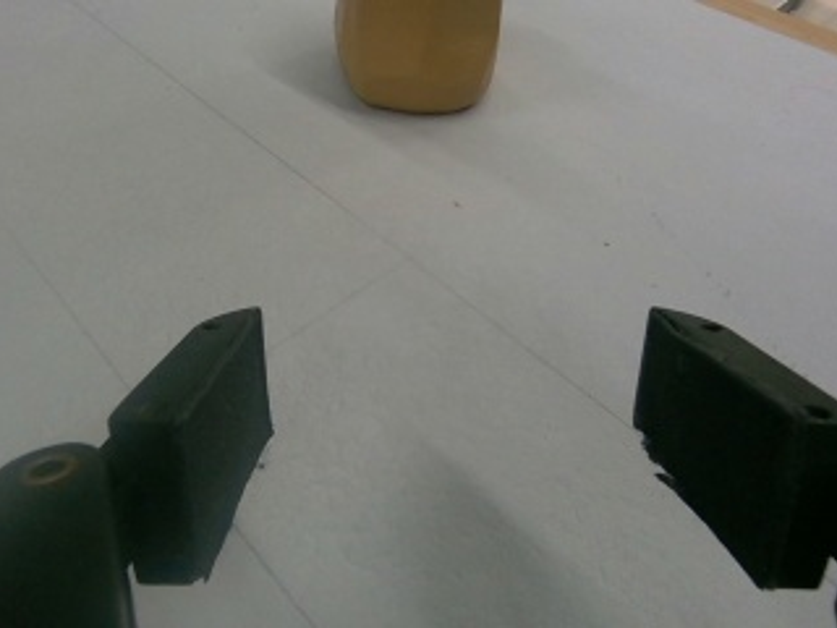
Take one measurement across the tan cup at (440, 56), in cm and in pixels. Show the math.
Real span: about 6.4 cm
Endpoints: (341, 56), (495, 56)
Apparent span = 495 - 341 = 154 px
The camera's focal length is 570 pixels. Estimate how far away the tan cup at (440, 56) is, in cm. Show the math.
Distance = focal length * real span / apparent span = 570 * 6.4 / 154 = 23.7 cm
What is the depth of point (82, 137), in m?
0.223
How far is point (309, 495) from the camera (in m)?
0.138
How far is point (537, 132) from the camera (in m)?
0.249
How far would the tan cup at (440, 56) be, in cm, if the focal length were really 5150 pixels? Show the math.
Distance = focal length * real span / apparent span = 5150 * 6.4 / 154 = 214.0 cm
